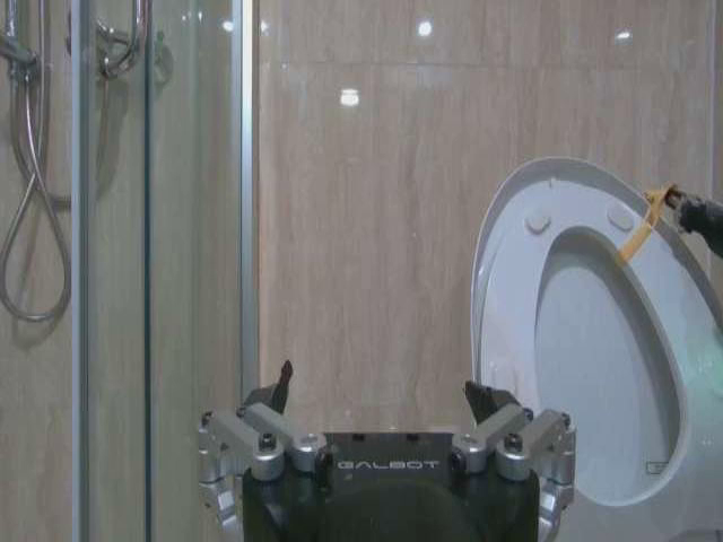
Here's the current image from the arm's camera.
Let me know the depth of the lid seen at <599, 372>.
56.1 centimeters
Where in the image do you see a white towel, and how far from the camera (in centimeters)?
I can't tell, because I don't see any white towel.
